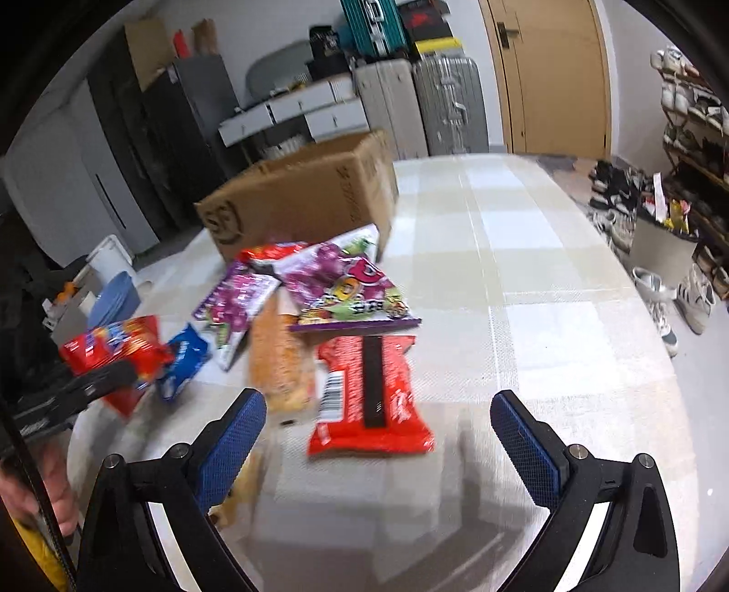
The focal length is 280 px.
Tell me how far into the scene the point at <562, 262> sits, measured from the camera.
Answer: It's roughly 22.7cm from the lens.
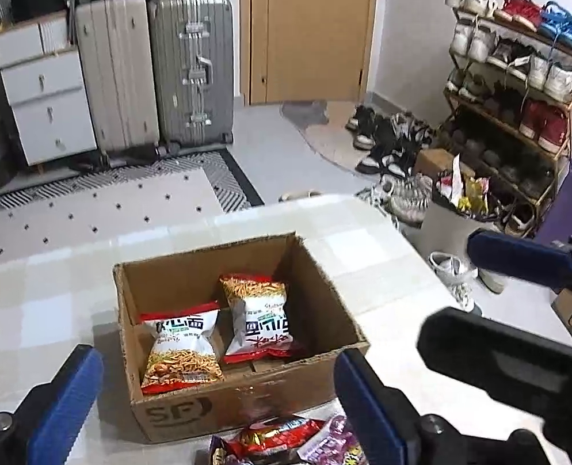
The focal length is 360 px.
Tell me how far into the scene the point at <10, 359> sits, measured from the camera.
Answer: It's roughly 31.6cm from the lens.
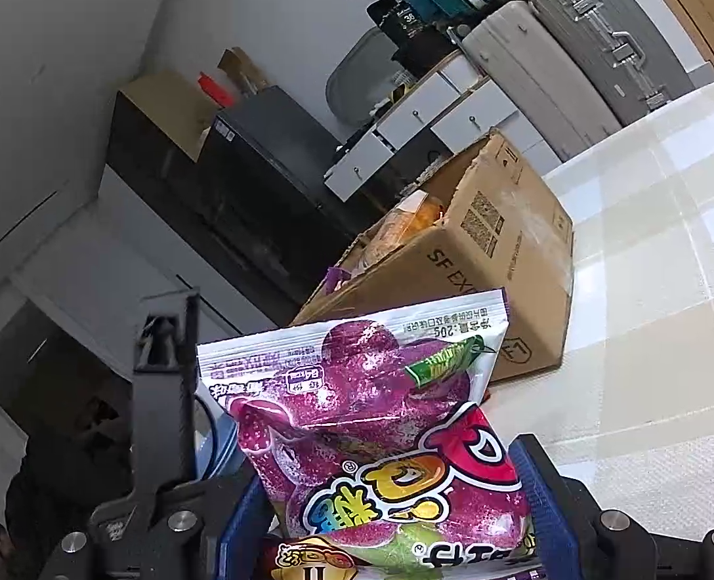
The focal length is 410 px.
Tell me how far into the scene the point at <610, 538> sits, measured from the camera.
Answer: It's roughly 5.5cm from the lens.
